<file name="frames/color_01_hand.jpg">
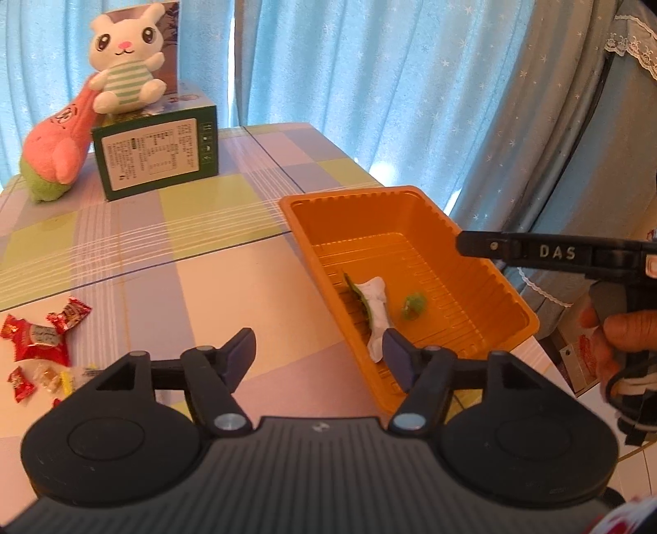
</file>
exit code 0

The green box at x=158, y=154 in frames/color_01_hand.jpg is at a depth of 16 inches.
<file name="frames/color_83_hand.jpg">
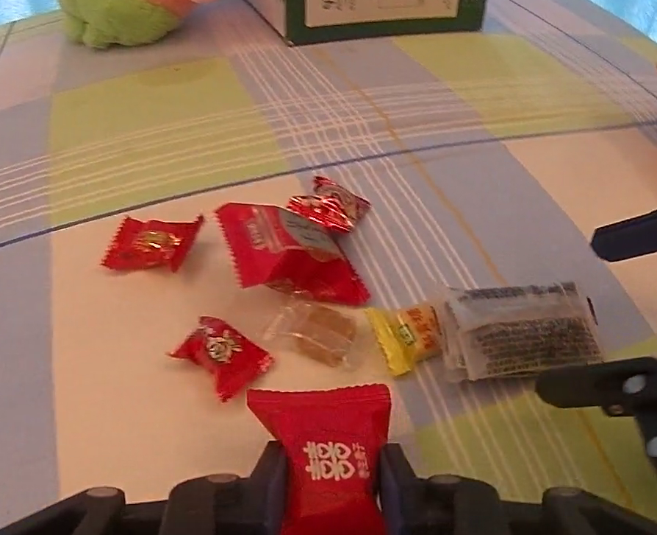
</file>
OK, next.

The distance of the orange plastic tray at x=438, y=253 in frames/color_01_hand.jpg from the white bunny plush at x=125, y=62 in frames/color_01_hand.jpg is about 21 inches.
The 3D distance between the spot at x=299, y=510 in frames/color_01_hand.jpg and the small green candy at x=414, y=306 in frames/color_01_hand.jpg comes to 13 inches.
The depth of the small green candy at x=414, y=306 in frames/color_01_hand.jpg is 13 inches.
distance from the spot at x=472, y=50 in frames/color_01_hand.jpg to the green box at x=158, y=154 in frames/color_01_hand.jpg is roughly 34 inches
